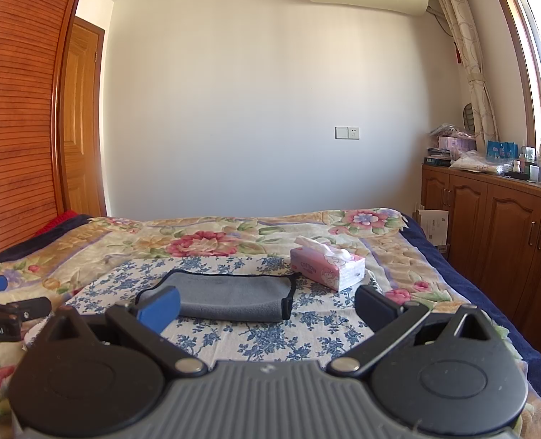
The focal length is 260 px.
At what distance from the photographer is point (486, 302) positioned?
1.476 ft

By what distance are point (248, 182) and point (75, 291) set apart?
1446mm

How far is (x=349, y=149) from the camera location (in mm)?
1753

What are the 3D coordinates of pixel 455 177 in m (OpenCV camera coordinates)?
(1.098, -0.254, 1.280)

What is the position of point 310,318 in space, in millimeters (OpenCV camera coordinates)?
(70, 172, 433)

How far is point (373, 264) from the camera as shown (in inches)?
26.62

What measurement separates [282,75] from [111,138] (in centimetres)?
145.6

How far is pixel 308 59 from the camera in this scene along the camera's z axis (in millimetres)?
1614

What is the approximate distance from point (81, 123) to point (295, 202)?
1.782 meters

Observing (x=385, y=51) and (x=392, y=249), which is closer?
(x=392, y=249)

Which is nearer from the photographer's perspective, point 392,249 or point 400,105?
point 392,249

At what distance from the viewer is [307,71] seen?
163.8 centimetres

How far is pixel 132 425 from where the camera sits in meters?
0.035

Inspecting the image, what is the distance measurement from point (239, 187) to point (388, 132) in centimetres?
115.4

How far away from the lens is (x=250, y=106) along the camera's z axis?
1733 mm

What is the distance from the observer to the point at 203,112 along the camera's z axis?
5.780 feet

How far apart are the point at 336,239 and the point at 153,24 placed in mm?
2164

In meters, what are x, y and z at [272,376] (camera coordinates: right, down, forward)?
(0.001, 0.036, 0.053)

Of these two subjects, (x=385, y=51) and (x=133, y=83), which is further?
(x=133, y=83)

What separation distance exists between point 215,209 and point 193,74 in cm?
104.2

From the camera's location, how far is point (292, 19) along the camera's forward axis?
1530mm
